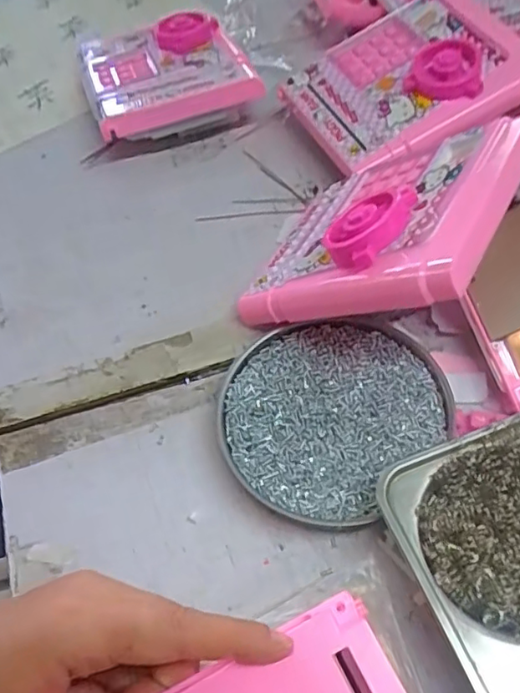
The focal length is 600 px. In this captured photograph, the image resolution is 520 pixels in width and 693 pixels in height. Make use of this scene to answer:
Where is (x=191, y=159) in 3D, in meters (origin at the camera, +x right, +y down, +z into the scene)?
(-0.054, -0.151, 0.514)

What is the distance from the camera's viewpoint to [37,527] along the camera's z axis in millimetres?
344

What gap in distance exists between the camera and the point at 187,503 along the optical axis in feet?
1.122

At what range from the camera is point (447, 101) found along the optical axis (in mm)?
438

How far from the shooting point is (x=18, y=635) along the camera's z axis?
0.219m

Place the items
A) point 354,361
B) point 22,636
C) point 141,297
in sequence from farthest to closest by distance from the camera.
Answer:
point 141,297
point 354,361
point 22,636

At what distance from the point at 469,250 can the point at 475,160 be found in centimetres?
6.4

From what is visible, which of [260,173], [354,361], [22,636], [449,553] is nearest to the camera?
[22,636]

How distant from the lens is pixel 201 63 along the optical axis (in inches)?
20.47

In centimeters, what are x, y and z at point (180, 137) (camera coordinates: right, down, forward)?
(-6.3, -16.7, 51.2)

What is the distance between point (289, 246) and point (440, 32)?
214 mm

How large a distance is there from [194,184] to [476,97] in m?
0.218

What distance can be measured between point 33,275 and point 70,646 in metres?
0.303

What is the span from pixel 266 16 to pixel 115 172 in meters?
0.216

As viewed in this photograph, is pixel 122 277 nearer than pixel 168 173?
Yes

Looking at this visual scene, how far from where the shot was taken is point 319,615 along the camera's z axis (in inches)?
9.54

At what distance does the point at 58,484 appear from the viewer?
360 mm

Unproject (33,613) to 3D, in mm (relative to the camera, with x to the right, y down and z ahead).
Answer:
(-87, 102, 225)

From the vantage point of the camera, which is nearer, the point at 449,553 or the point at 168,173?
the point at 449,553

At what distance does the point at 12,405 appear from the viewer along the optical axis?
0.383 metres

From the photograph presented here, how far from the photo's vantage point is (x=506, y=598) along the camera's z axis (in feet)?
0.866

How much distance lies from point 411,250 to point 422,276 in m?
0.020

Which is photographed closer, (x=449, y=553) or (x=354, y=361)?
(x=449, y=553)
